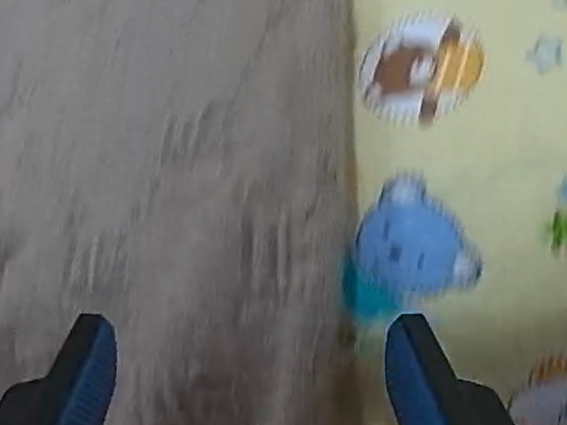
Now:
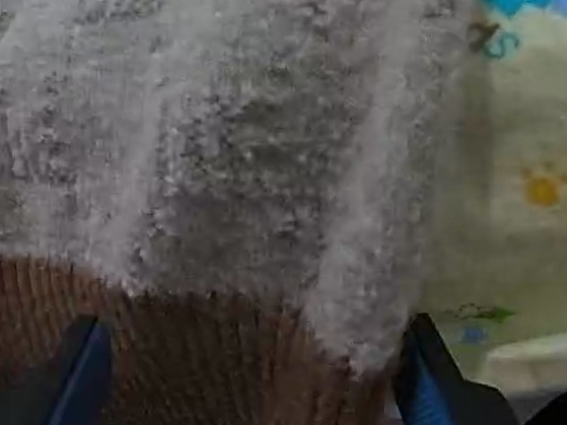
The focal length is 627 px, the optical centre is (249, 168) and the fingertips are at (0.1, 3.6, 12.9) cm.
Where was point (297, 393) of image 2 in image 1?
out of view
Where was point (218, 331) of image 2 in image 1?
out of view
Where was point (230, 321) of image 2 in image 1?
out of view
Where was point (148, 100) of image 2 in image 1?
[122, 361]
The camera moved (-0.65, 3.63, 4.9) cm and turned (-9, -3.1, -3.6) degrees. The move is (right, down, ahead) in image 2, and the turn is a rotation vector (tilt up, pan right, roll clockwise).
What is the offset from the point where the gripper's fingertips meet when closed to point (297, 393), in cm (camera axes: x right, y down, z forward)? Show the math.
Match in image 1: out of view, so can't triangulate
Depth by eye ~ 11.2 cm
Right of the camera ~ 0.9 cm
Down from the camera ~ 4.2 cm
From the fingertips = (right, down, depth) - fingertips = (0.9, 4.2, 11.2) - (0.1, 3.6, 12.9) = (0.8, 0.6, -1.7) cm
If I closed now, would that point be between the fingertips? yes
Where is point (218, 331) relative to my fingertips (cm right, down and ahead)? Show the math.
Match in image 1: out of view, so can't triangulate
Depth by eye ~ 11.9 cm
Right of the camera = (x - centre x) * depth / focal length = (218 - 249) * 11.9 / 627 = -0.6 cm
Down from the camera = (y - centre y) * depth / focal length = (331 - 168) * 11.9 / 627 = 3.1 cm
From the fingertips = (right, down, depth) - fingertips = (-0.6, 3.1, 11.9) - (0.1, 3.6, 12.9) = (-0.7, -0.5, -1.0) cm
If I closed now, would that point be between the fingertips? yes
